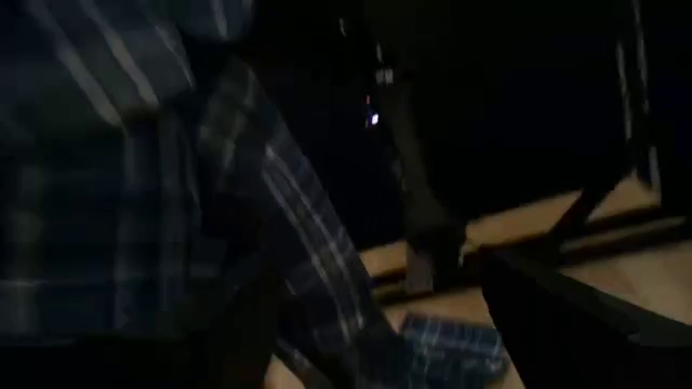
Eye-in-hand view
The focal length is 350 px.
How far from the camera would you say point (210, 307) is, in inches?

2.6

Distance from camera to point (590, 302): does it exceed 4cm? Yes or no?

Yes.

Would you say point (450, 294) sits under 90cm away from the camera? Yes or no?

Yes.

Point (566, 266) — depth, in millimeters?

524

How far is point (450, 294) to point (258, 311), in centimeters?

54.3

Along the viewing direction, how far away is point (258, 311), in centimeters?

7.9

